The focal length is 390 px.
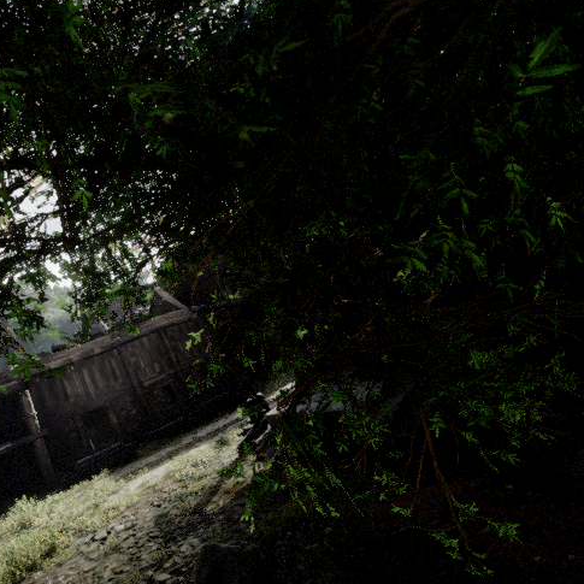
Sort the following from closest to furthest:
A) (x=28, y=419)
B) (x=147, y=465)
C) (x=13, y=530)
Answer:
(x=13, y=530), (x=147, y=465), (x=28, y=419)

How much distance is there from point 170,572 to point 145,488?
5.30m

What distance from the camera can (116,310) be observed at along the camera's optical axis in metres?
37.9

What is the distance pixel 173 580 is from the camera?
6074 mm

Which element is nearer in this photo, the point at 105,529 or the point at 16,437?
the point at 105,529

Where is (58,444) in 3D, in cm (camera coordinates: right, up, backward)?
(-1100, -721, -1702)

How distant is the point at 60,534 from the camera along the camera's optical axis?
870 cm

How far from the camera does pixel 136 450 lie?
15.8 m

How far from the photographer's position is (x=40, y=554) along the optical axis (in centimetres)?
863

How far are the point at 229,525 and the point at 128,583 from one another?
1982 mm

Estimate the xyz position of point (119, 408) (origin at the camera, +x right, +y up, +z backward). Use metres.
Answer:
(-8.89, -6.03, -18.92)

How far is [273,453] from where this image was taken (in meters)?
10.4

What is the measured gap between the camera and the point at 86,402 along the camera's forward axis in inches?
714

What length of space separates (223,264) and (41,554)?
18844 millimetres

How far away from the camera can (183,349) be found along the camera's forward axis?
21.7m

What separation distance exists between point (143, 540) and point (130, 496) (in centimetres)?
335

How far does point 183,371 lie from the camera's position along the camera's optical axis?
70.2 ft

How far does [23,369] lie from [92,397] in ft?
66.8

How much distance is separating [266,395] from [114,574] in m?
11.8

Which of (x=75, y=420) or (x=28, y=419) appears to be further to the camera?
(x=75, y=420)

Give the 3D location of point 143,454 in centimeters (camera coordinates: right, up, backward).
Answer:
(-600, -656, -1491)

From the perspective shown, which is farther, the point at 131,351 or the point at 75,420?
the point at 131,351

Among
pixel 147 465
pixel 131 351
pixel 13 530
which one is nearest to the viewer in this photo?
pixel 13 530
